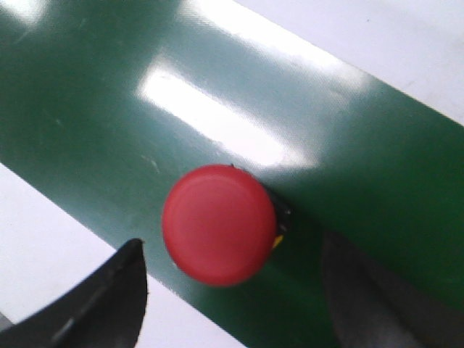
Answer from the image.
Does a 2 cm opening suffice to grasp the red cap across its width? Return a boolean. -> False
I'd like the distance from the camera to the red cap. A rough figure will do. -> The camera is 12 cm from the red cap.
